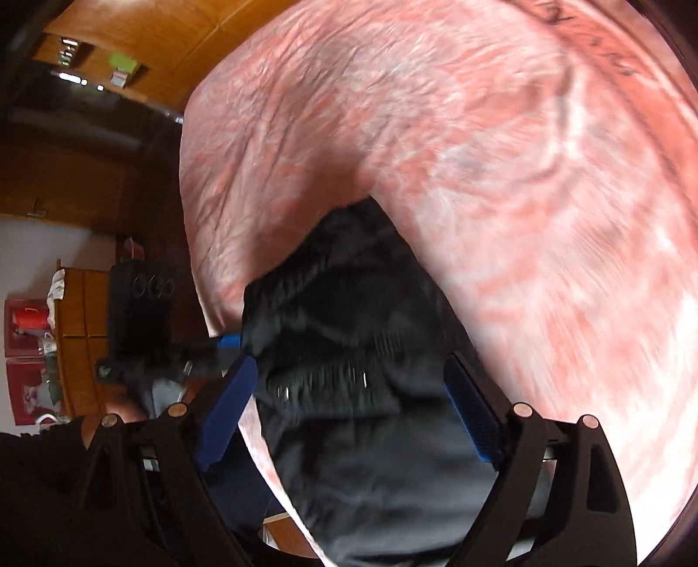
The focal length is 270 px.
Who is nearer to the camera, the spot at (182, 192) or the spot at (316, 102)? the spot at (316, 102)
The spot at (494, 267) and the spot at (446, 134): distance, in inches? No need to be exact. 5 inches
I need to know which of the spot at (446, 134) and the spot at (234, 288) is farther from the camera. the spot at (234, 288)
Give me the direct distance from the spot at (182, 192) to the spot at (300, 363). Measure in inches. No need to be exact. 15 inches
Could you estimate how far the spot at (300, 363) is from the camera, in inches? No need to be exact. 7 inches
Camera-to-spot at (573, 230) range, in inches? No need to be exact. 6 inches
In this picture, how far from the camera is the spot at (494, 267), in inches? No need to be exact. 7 inches
